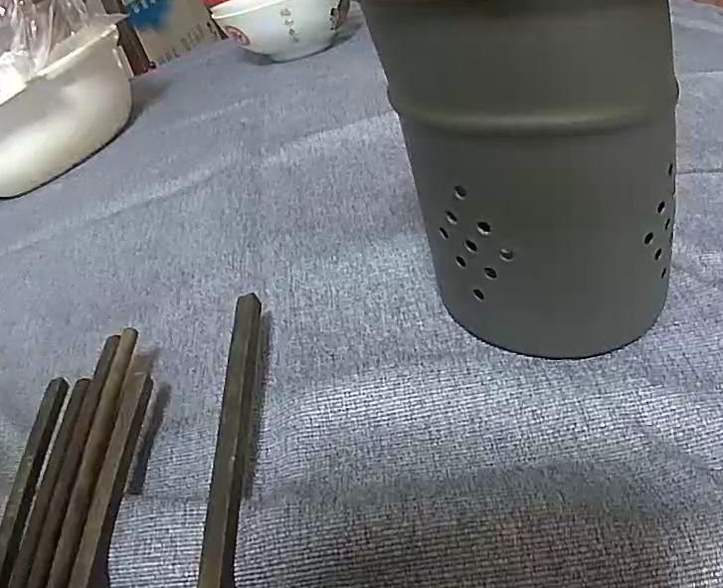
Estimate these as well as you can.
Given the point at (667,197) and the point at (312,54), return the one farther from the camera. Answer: The point at (312,54)
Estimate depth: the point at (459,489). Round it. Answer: 6 in
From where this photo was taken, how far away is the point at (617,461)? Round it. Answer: 5 in
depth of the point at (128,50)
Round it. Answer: 55 in
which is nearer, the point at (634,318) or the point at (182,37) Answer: The point at (634,318)
